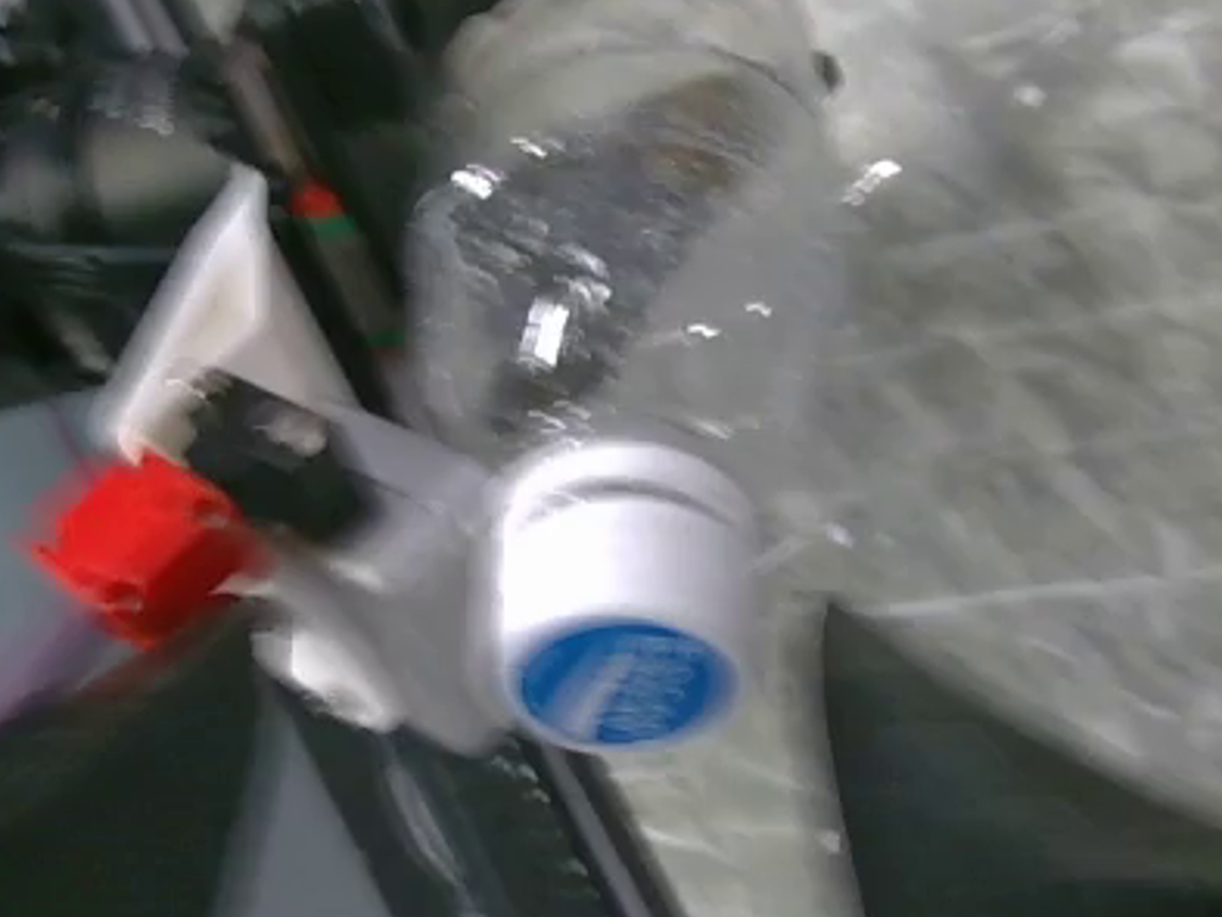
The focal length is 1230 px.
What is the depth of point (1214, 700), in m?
0.333
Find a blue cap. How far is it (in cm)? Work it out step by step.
Pixel: (623, 635)
Opposite edges: (623, 439), (623, 747)
Apparent size = 747 - 439 = 308 px
Actual size ≈ 3.4 cm
Depth = focal length * actual size / apparent size = 1230 * 3.4 / 308 = 13.6 cm
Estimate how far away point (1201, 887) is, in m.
0.061
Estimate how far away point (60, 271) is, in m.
0.205
